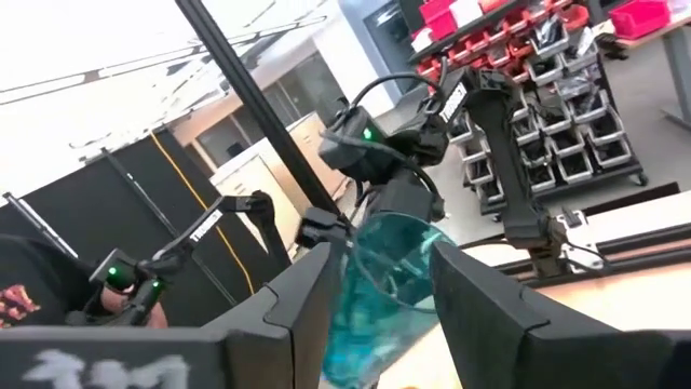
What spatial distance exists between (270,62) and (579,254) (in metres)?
5.136

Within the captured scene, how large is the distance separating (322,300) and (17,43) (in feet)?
10.870

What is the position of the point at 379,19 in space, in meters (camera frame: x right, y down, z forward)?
(0.472, -2.548, 5.021)

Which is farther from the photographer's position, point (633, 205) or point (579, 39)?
point (579, 39)

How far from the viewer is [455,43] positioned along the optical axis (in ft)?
6.591

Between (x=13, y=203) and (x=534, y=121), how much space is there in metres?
2.856

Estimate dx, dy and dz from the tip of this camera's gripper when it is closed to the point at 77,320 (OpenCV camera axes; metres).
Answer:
(-0.431, 0.174, 0.430)

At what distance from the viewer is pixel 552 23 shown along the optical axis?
68.39 inches

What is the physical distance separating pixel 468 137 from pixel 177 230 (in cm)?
203.1

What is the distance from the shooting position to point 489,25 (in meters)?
1.881

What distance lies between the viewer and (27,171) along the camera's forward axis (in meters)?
2.384

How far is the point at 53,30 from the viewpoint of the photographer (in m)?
2.511

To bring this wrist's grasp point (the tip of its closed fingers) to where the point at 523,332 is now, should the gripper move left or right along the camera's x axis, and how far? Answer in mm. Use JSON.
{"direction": "right", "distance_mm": 19}

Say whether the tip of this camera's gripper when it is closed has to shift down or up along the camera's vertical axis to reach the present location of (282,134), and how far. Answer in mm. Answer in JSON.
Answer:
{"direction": "up", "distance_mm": 143}

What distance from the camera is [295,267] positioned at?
8.4cm

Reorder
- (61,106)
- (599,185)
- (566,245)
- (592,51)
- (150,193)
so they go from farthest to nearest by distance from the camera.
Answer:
1. (61,106)
2. (150,193)
3. (599,185)
4. (592,51)
5. (566,245)

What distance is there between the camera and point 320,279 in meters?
0.080

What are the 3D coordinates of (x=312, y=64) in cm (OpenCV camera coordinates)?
(-51.8, -199.8, 527.1)

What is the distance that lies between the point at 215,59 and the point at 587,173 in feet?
6.894

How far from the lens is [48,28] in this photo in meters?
2.490

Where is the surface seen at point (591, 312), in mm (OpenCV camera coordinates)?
(413, 196, 584)

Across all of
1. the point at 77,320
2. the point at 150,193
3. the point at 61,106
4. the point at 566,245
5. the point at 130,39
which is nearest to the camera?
the point at 77,320

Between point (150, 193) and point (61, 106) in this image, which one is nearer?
point (150, 193)

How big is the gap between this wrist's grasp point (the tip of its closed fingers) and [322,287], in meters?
0.031

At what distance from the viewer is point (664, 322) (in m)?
0.511

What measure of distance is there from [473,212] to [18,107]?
326.4 centimetres
